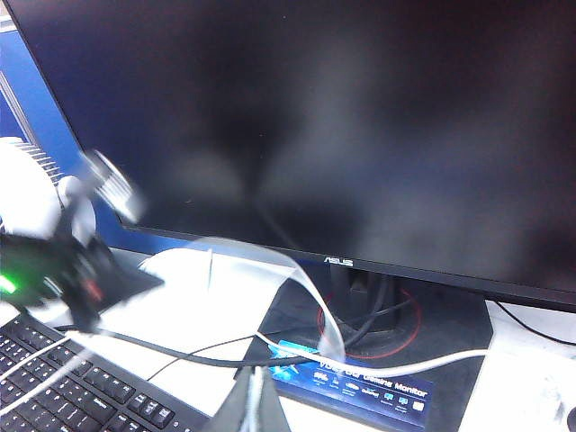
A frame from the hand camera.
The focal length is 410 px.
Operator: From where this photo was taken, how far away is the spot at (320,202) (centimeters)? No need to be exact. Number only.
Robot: 36
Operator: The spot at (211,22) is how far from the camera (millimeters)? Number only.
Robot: 301
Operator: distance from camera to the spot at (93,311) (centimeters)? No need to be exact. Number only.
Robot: 31
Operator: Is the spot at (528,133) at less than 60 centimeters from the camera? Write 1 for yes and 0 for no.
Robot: 1
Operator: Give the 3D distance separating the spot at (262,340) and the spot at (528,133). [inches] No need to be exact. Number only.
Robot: 15
